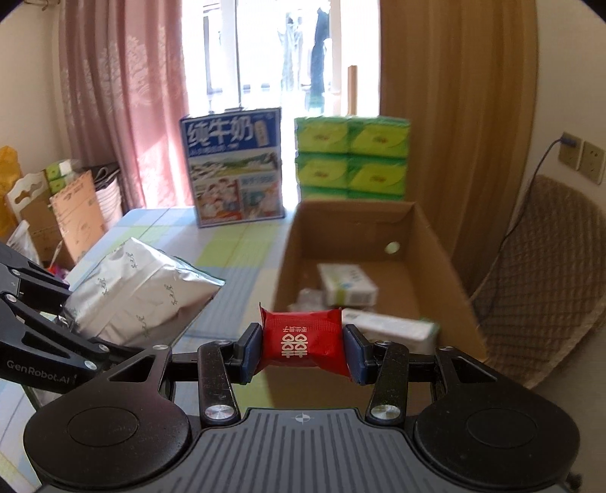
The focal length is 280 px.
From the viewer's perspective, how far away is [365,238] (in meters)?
0.52

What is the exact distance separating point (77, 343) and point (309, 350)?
121 millimetres

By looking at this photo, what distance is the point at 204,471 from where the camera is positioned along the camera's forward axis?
0.04 meters

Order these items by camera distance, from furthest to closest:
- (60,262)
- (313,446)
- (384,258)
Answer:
(60,262)
(384,258)
(313,446)

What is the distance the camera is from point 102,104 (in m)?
1.24

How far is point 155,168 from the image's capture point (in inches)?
59.91

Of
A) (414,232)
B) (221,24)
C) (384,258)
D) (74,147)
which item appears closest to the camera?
(414,232)

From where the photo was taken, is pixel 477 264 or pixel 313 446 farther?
pixel 477 264

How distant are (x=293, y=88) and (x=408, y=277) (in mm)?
1805

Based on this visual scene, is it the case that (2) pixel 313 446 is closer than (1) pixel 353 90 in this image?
Yes

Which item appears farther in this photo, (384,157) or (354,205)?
(384,157)

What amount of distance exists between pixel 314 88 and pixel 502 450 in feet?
7.23

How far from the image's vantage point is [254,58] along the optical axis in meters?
1.45

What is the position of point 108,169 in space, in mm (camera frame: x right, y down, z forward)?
(-1149, -553, 1341)

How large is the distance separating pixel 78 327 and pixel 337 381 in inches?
8.18

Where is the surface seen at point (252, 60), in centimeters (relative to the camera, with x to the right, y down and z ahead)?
(-31.2, -126.7, 144.2)

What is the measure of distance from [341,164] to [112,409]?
631 millimetres

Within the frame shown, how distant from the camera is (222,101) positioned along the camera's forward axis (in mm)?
1475

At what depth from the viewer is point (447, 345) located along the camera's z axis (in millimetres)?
304

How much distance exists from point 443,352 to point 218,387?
71mm

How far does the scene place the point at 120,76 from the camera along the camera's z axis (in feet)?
3.69

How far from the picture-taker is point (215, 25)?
1.18 meters

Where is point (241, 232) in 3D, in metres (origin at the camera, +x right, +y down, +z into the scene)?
(-0.144, -0.071, 0.666)
